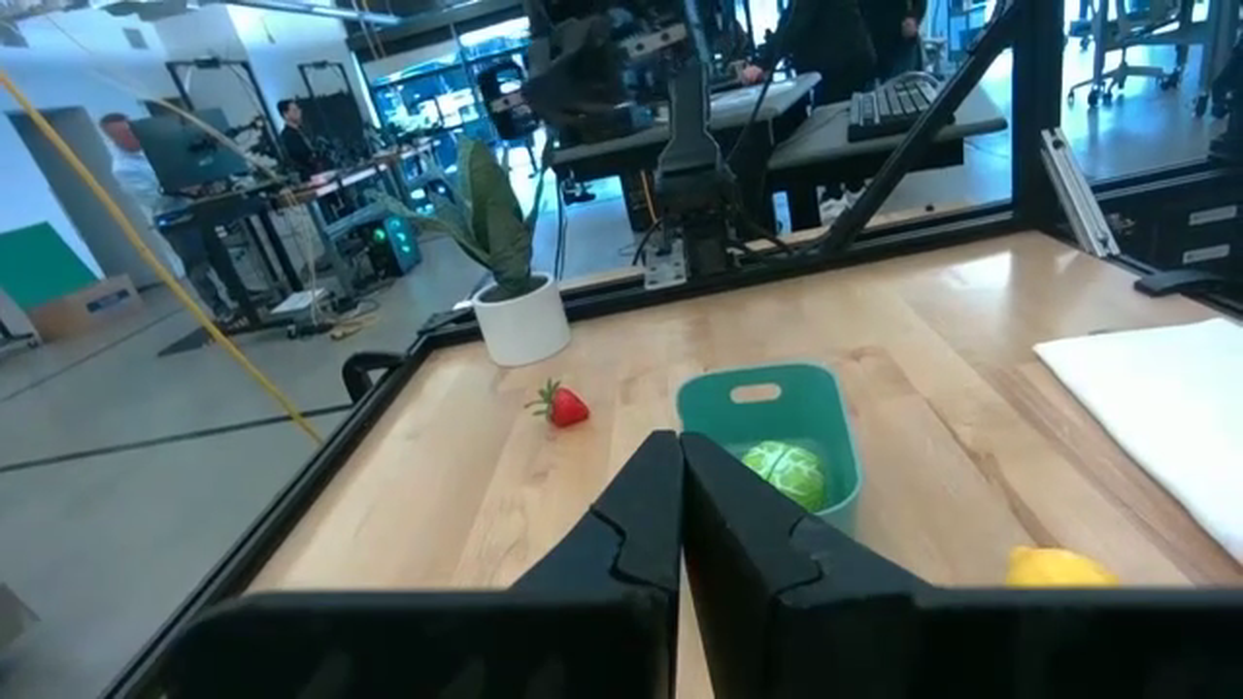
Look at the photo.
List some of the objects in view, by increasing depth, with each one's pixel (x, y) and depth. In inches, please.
white paper sheet: [1172, 399], 15.0 in
green plastic bin: [801, 404], 16.6 in
red strawberry: [560, 406], 20.9 in
potted plant: [521, 319], 26.2 in
black keyboard: [890, 109], 40.3 in
computer monitor: [181, 154], 143.5 in
cardboard box: [103, 301], 201.3 in

